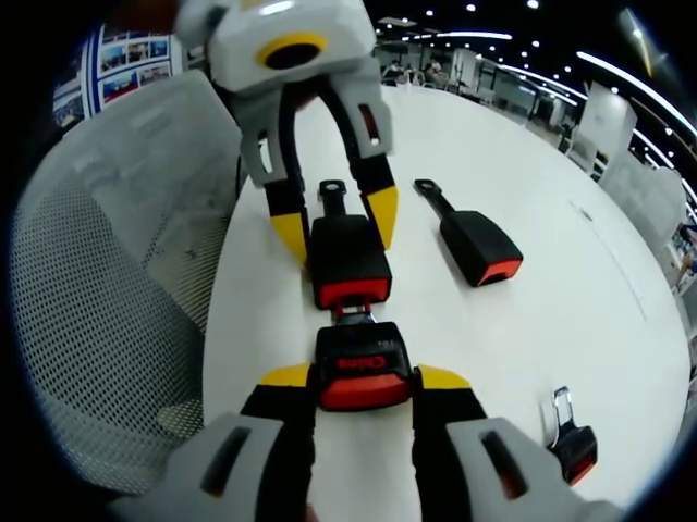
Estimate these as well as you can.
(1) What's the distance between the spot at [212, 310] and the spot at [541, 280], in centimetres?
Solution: ~29.4 centimetres
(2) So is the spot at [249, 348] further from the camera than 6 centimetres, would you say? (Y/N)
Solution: Y
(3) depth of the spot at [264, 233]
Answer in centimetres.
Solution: Somewhere near 19.9 centimetres.
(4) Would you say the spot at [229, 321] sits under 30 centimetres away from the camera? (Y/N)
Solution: Y
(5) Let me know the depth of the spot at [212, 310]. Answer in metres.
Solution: Roughly 0.145 metres.
